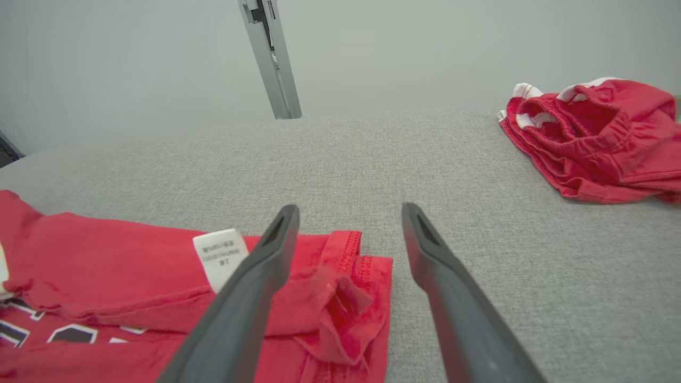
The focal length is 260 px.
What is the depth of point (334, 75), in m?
0.636
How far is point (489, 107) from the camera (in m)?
0.352
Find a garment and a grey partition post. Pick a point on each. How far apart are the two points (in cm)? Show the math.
Garment: pixel (564, 133), depth: about 22.2 cm
Grey partition post: pixel (277, 56), depth: about 62.2 cm
Gap across the image: about 43.4 cm
Depth gap = 62.2 - 22.2 = 40.0 cm
Total distance = sqrt(gap across the image^2 + depth gap^2) = sqrt(43.4^2 + 40.0^2) = 59.0 cm
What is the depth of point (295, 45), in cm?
60.2
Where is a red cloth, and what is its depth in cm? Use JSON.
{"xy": [107, 274], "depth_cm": 18.6}
